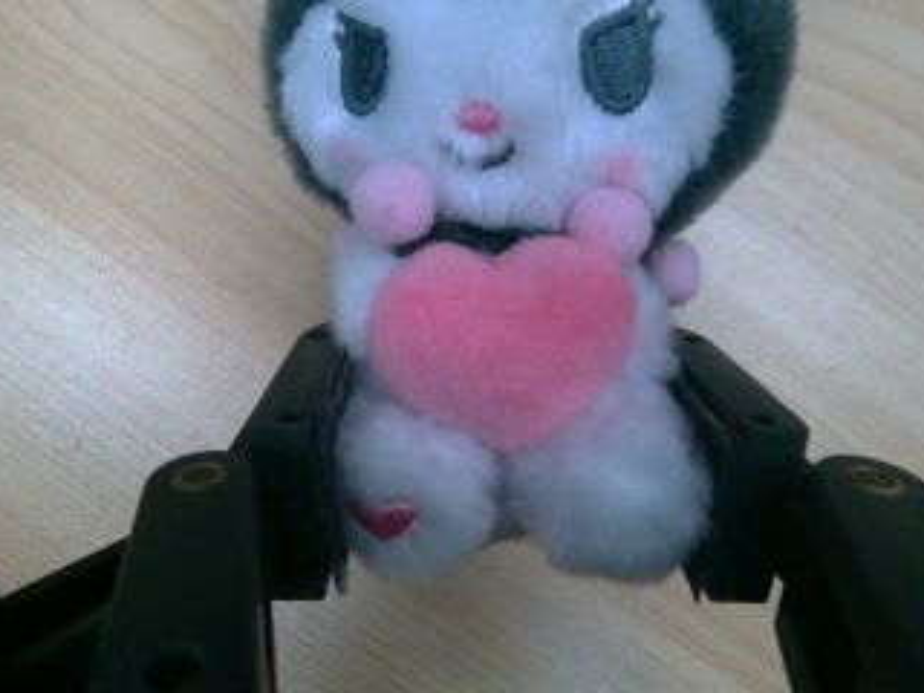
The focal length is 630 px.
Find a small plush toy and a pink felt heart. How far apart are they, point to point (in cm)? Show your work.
Small plush toy: pixel (518, 134), depth ≈ 6.3 cm
Pink felt heart: pixel (500, 333), depth ≈ 6.0 cm
Difference across the image ≈ 2.0 cm
Depth difference = 6.3 − 6.0 = 0.3 cm
Straight-line distance = √(difference across the image² + depth difference²) = √(2.0² + 0.3²) = 2.0 cm
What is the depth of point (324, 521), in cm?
7.1
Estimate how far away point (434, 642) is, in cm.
14.6
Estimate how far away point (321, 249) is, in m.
0.14
